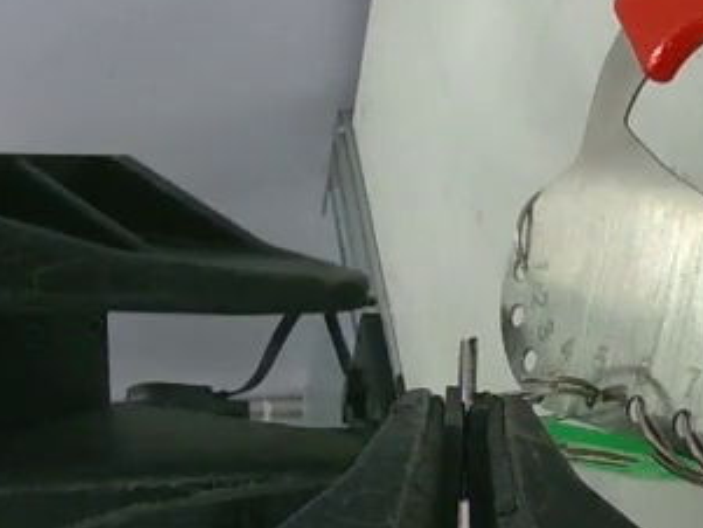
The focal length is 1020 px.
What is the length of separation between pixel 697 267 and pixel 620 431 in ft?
0.10

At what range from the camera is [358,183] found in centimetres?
64.9

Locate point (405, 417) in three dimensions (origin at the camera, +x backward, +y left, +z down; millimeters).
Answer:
(-124, -7, 19)

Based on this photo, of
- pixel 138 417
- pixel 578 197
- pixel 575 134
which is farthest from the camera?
pixel 575 134

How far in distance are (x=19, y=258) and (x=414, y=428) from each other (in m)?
0.09

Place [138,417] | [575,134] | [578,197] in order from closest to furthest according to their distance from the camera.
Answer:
[578,197] → [138,417] → [575,134]

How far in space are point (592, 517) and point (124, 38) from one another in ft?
1.97

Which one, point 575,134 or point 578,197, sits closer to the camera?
point 578,197

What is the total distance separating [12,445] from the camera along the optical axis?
201 millimetres

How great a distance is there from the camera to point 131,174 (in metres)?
0.23

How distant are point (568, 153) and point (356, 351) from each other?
0.30 meters

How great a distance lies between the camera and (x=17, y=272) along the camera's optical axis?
0.576ft

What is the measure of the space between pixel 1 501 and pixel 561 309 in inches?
3.95

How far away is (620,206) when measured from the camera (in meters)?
0.16

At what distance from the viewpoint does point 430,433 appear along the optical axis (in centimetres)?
11.7

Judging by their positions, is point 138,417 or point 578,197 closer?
point 578,197

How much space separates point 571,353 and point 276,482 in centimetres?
5.8

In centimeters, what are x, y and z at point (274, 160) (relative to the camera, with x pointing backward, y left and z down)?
(-71.5, 5.0, -7.1)

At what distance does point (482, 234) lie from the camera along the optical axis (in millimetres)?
381

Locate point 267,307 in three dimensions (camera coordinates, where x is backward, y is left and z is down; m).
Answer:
(-0.177, 0.014, 0.007)

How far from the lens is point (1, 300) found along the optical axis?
0.18 metres

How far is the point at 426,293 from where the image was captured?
1.546 feet
